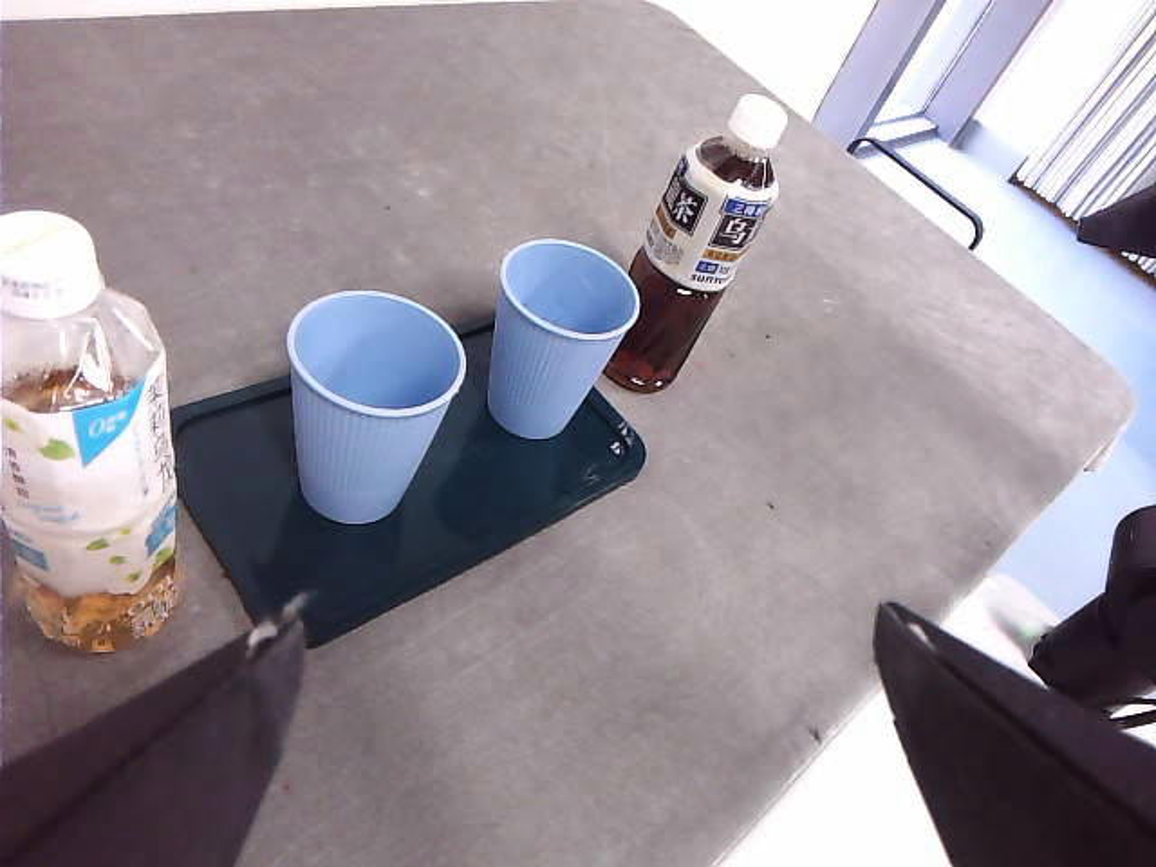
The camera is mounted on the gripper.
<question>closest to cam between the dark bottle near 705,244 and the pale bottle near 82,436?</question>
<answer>pale bottle</answer>
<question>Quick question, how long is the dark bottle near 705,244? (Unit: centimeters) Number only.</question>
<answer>22.1</answer>
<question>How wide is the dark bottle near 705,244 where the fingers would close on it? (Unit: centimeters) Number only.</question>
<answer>6.3</answer>
